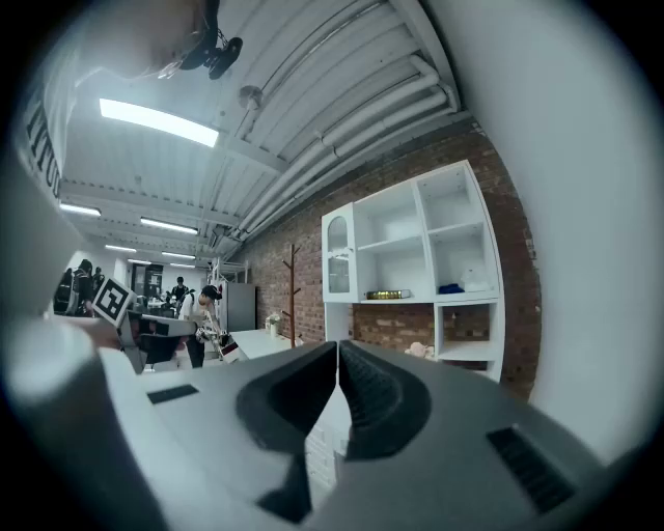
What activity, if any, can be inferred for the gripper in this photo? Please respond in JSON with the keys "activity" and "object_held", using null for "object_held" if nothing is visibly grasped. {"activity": "no specific task is evident; the gripper is facing a room with a white shelving unit", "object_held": null}
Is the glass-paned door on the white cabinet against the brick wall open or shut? The glass-paned cabinet door appears to be shut.
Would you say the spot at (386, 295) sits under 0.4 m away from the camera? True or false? False.
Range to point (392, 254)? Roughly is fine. 1.0 m.
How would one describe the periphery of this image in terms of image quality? Dark, blurred and distorted by a wide-angle lens.
